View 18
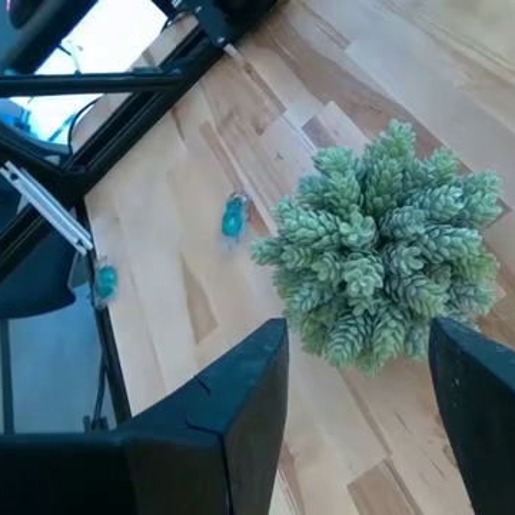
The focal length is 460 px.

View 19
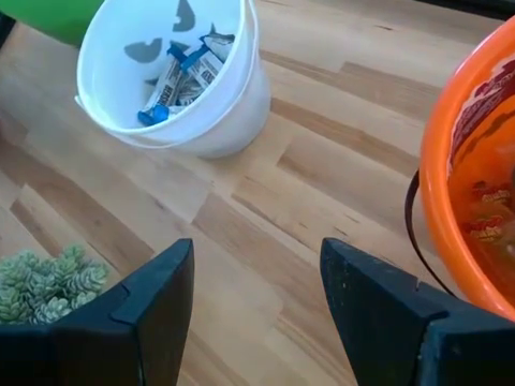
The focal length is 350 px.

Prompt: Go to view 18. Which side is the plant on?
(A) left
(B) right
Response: (B)

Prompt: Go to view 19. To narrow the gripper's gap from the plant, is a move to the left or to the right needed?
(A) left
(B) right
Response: (A)

